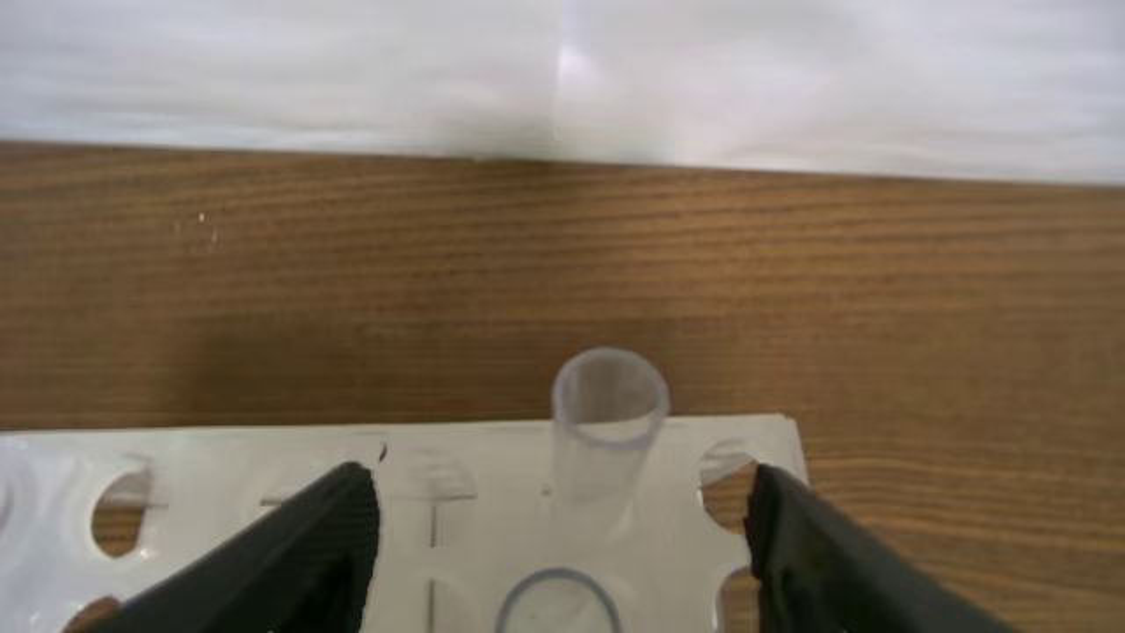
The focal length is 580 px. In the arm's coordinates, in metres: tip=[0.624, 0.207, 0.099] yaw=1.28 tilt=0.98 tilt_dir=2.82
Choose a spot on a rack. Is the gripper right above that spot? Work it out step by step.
Rack: pixel (194, 519)
Going straight down, the gripper lands at: (545, 560)
Offset right in the image ≈ -0.120 m
Offset up in the image ≈ 0.009 m
Image right, in the arm's axes = (cos(yaw), sin(yaw)) = (cos(1.28), sin(1.28)) = (0.287, 0.958)
Image up, in the arm's axes = (-sin(yaw), cos(yaw)) = (-0.958, 0.287)
Move = offset right * image right + offset up * image up = -0.120 * (0.287, 0.958) + 0.009 * (-0.958, 0.287) = (-0.043, -0.112) m
New position = tip + move = (0.624, 0.207) + (-0.043, -0.112) = (0.581, 0.095) m
Length of the move = sqrt((-0.043)^2 + (-0.112)^2) = 0.120 m
Lined up (within 0.02 m)? 0.120 >= 0.02, so no
